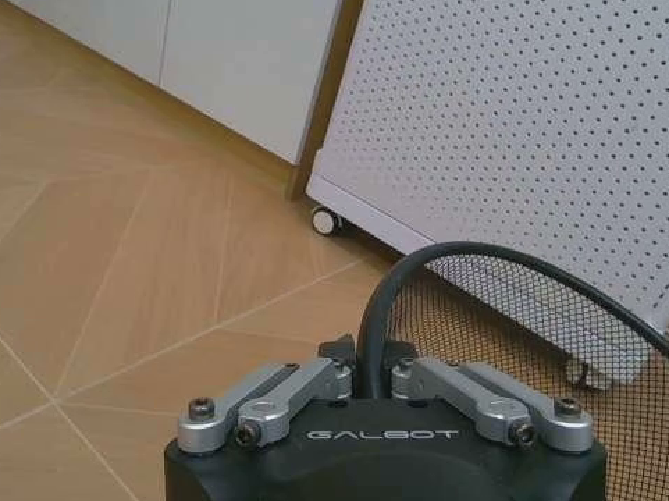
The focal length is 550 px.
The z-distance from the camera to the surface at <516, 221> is 71.9 centimeters.
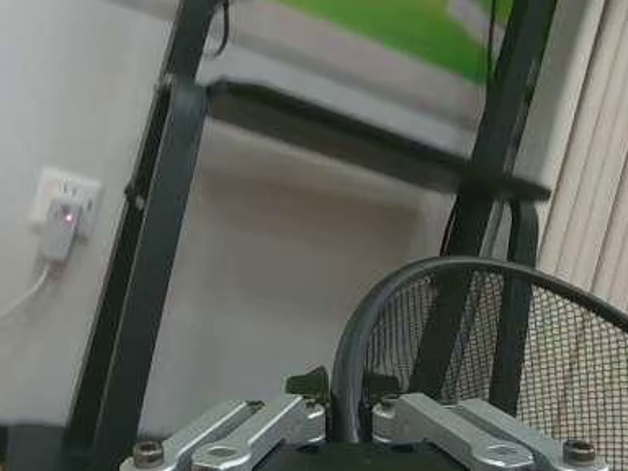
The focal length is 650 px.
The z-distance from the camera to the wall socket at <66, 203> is 89.6 centimeters.
